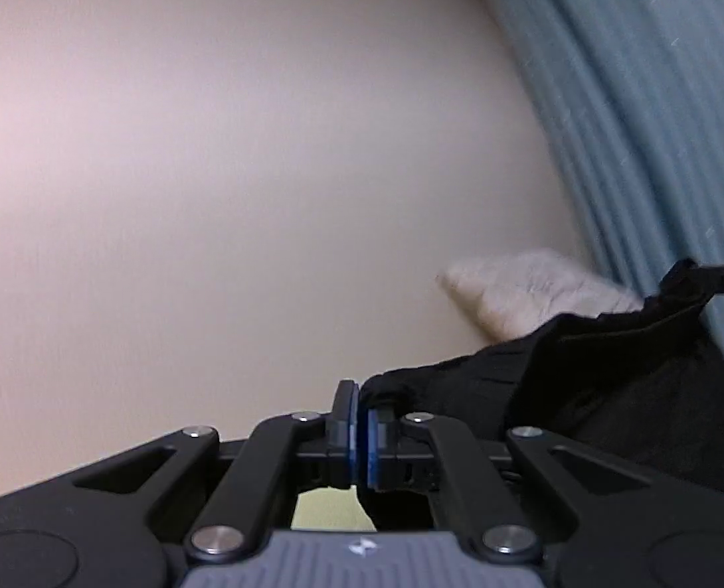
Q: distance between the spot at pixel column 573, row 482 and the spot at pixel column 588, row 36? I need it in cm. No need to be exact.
Roughly 166 cm in a straight line.
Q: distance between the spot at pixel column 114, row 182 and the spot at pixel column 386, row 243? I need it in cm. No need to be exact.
Roughly 62 cm in a straight line.
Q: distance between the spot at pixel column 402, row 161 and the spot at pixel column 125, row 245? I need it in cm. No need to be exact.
Roughly 71 cm in a straight line.
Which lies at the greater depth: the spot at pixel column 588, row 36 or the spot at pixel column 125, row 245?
The farther one is the spot at pixel column 588, row 36.
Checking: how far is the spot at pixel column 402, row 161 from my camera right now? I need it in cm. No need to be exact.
I'd say 124 cm.
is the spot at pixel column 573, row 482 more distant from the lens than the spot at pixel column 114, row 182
no
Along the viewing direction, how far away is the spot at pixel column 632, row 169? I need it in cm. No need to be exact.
I'd estimate 129 cm.
